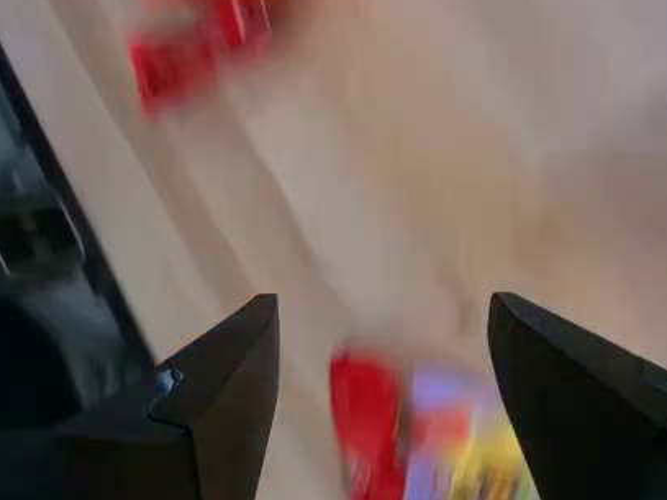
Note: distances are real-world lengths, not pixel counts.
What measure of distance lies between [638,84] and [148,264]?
245mm

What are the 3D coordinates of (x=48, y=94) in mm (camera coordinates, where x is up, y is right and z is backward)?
(94, -172, -323)

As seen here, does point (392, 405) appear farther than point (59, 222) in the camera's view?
No

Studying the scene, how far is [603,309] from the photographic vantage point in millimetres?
162

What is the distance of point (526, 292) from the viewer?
175 mm

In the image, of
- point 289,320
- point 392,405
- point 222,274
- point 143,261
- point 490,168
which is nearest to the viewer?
point 490,168

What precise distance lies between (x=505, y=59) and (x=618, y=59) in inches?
1.29

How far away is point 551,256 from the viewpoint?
0.168 metres

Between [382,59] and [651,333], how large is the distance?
4.92 inches

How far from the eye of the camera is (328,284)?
0.734ft

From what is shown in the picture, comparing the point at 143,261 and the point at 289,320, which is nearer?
the point at 289,320

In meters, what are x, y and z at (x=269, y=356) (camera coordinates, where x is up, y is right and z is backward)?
(-0.018, -0.011, -0.092)

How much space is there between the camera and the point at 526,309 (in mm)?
97

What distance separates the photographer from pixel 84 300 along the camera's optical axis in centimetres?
33.5

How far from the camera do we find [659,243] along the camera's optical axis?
15.0 cm

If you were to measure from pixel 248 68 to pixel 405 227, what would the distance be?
0.098m

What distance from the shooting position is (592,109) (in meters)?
0.153

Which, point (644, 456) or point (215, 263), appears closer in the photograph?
point (644, 456)

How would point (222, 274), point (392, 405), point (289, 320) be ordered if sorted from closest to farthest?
point (392, 405), point (289, 320), point (222, 274)

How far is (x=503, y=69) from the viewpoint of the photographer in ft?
0.542

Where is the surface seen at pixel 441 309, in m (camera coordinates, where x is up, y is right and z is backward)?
(-0.021, 0.039, -0.195)

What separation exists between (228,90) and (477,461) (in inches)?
7.09

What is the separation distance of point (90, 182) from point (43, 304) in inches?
4.37
